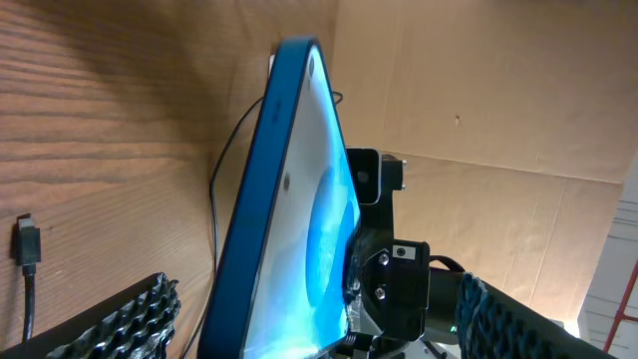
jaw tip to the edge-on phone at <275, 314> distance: 3 centimetres
